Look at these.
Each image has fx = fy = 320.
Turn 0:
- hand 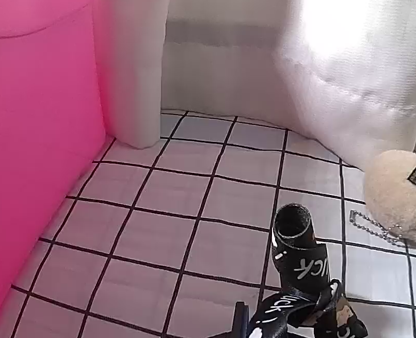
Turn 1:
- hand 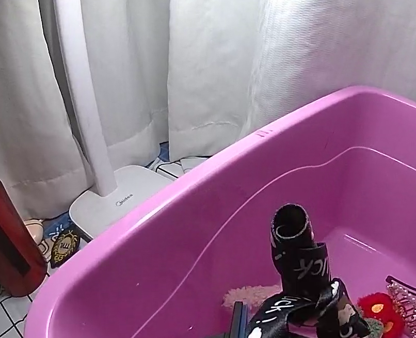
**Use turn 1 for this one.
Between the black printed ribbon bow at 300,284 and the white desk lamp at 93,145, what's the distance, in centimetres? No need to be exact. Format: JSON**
{"result_cm": 34}

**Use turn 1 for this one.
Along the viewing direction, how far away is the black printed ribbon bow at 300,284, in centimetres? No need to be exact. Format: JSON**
{"result_cm": 11}

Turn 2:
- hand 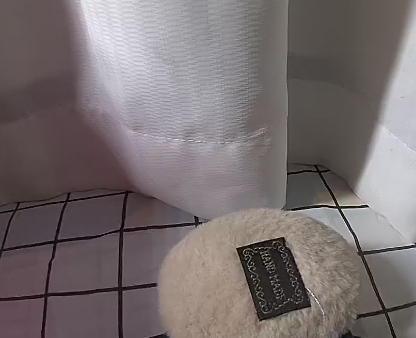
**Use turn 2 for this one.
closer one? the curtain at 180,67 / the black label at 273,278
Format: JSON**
{"result": "black label"}

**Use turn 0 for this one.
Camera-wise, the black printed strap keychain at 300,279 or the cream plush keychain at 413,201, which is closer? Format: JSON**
{"result": "black printed strap keychain"}

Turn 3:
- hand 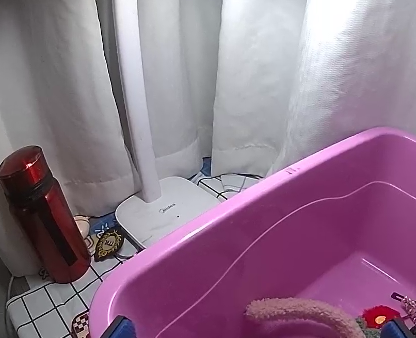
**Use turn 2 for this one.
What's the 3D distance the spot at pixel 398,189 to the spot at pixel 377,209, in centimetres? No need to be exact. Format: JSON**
{"result_cm": 3}

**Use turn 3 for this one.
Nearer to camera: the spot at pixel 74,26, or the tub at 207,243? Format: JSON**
{"result": "tub at 207,243"}

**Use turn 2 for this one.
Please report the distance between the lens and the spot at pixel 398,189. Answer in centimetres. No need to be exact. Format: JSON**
{"result_cm": 16}

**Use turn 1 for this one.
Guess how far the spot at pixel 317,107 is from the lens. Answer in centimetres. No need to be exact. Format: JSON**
{"result_cm": 24}

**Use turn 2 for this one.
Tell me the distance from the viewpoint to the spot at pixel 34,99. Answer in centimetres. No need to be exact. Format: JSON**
{"result_cm": 17}

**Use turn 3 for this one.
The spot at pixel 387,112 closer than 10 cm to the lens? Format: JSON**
{"result": false}

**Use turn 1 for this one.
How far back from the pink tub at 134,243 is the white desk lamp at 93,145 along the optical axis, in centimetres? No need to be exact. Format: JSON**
{"result_cm": 23}

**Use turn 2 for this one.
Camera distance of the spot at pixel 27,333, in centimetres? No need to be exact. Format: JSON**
{"result_cm": 14}

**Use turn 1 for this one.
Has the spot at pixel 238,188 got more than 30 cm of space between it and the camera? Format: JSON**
{"result": false}

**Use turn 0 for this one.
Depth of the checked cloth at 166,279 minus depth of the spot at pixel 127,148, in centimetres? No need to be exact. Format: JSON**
{"result_cm": -9}

